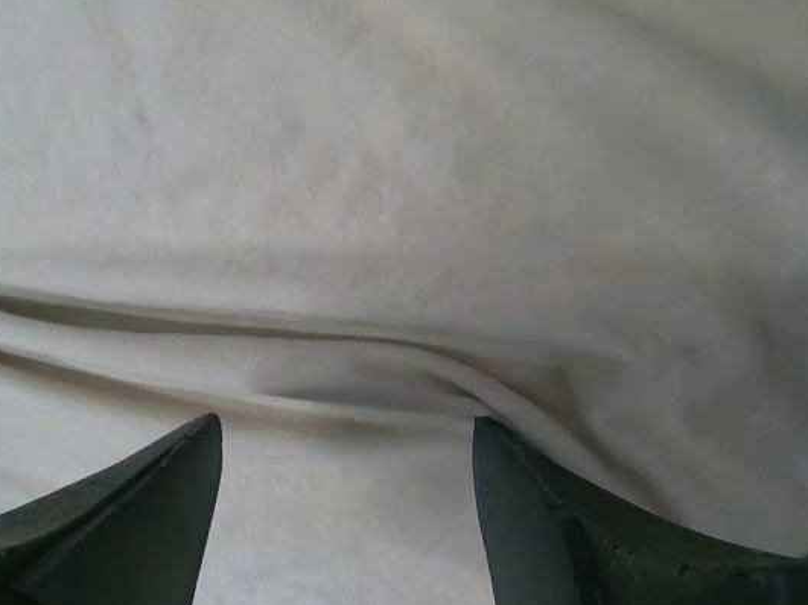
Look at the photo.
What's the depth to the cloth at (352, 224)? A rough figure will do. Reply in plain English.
Estimated at 14cm.

